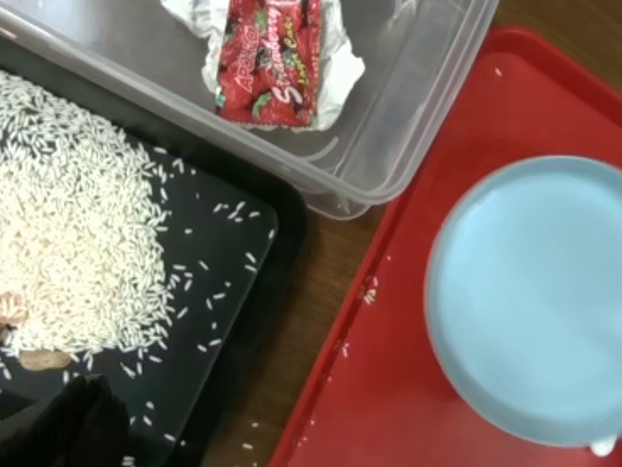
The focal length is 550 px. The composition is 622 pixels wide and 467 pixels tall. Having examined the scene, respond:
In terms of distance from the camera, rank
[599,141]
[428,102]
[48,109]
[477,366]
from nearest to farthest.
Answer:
[428,102], [48,109], [477,366], [599,141]

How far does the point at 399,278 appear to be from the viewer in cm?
35.5

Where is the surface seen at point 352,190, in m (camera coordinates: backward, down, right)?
(-0.304, -0.024, 0.024)

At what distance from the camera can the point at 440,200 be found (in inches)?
14.22

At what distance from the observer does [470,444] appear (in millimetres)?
366

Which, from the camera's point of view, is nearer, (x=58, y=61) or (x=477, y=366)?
(x=58, y=61)

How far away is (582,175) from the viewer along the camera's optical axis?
0.349 meters

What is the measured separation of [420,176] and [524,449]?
206 mm

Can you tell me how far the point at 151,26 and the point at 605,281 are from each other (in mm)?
333

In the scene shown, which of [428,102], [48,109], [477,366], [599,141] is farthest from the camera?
[599,141]

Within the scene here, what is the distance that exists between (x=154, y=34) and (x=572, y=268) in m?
0.302

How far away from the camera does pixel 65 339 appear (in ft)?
1.030

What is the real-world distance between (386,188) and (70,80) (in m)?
0.177

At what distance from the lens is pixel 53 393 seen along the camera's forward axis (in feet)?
1.026

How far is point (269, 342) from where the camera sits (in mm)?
338

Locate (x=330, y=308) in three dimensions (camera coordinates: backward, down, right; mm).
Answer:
(-347, 47, 13)

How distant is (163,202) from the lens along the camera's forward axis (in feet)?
1.062

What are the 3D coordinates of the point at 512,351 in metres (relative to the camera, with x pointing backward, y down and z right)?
(-0.350, 0.078, 0.133)

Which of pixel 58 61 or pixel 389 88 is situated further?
pixel 389 88

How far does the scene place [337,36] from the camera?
0.315 meters

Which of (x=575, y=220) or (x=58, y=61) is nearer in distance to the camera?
(x=58, y=61)

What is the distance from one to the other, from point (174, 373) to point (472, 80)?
266mm

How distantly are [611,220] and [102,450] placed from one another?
1.174 ft
